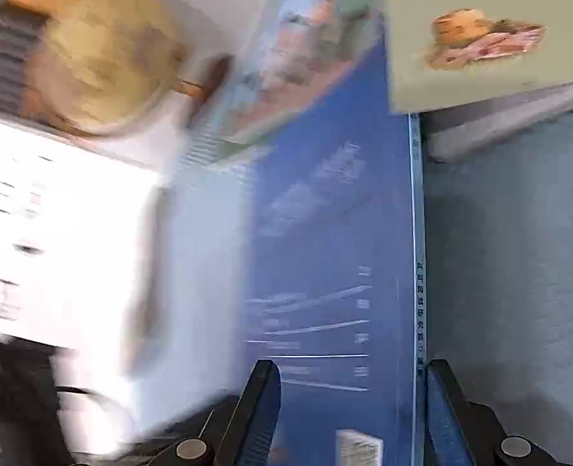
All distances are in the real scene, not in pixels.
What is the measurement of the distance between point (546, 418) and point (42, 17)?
0.780m

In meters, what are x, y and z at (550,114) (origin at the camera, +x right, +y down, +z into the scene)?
(0.093, -0.045, 0.117)

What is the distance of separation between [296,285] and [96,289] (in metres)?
1.807

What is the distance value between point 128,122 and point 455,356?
0.500m

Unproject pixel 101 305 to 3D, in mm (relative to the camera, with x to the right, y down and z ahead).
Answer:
(-881, 319, 1716)

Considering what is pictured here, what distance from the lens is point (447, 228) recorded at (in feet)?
0.485

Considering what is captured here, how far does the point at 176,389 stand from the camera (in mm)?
348

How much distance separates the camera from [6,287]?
1484 mm

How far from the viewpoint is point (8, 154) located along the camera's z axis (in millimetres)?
1765

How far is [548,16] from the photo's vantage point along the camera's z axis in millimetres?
114

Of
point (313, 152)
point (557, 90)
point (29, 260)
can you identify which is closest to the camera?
point (557, 90)

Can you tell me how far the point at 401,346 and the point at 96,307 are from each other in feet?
6.073

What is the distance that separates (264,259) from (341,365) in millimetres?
103

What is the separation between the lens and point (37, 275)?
5.250 feet

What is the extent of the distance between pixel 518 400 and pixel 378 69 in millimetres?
156

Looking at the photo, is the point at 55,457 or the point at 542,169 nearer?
the point at 542,169

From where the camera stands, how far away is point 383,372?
0.428ft

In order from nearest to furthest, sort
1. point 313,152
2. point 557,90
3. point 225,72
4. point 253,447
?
point 253,447, point 557,90, point 313,152, point 225,72

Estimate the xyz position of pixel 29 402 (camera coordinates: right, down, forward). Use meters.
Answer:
(-0.134, 0.080, 0.158)

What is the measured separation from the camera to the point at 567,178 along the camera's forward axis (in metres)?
0.109

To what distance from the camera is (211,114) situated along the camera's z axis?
464 millimetres

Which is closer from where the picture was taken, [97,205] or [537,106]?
[537,106]

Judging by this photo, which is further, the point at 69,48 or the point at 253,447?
the point at 69,48
